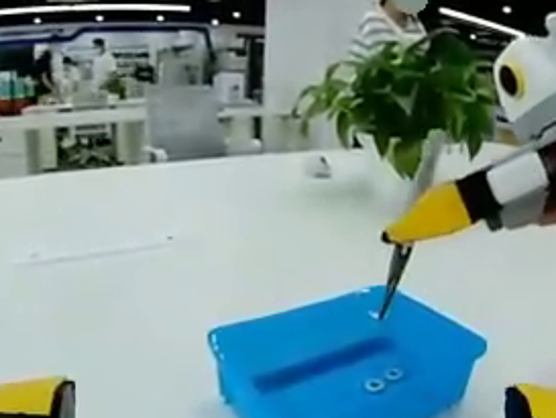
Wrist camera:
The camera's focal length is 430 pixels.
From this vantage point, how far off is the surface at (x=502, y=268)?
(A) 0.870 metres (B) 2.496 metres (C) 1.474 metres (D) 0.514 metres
(D)
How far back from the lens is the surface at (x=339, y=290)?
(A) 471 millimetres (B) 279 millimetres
(A)
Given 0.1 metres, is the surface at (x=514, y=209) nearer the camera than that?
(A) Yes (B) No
(B)
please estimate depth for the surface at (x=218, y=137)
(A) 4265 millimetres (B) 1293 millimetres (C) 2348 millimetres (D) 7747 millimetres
(C)
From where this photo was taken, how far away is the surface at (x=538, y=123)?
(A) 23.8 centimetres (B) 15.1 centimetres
(A)
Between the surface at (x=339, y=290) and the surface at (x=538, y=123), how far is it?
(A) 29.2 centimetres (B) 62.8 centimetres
(A)
